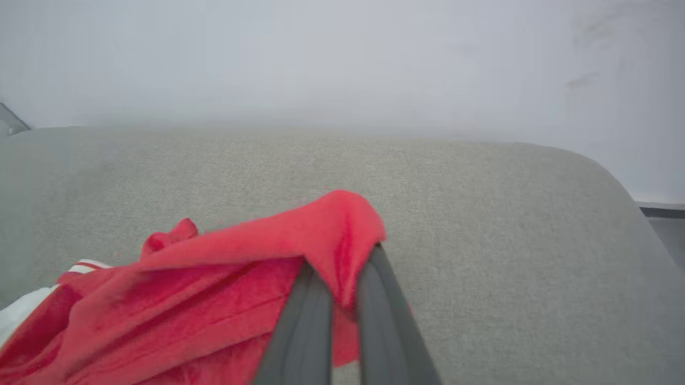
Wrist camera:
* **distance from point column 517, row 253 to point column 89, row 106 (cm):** 95.7
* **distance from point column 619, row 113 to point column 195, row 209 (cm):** 73.8
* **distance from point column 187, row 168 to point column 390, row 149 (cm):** 28.5
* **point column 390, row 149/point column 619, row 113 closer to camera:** point column 390, row 149
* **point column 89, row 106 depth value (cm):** 64.8
